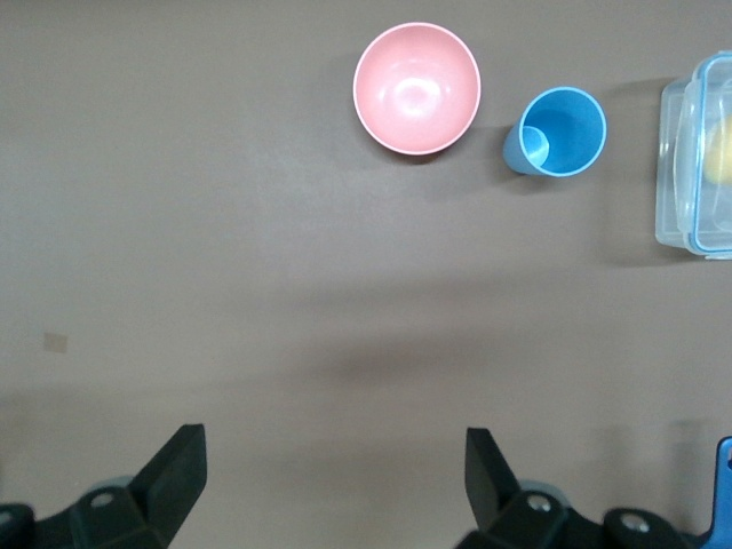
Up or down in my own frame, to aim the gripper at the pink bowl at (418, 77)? Up.
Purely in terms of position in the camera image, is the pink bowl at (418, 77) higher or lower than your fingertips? Higher.
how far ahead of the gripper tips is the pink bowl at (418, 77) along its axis Approximately 0.369 m.
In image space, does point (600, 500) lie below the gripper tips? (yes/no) Yes.
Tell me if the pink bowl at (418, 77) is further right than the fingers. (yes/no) Yes.
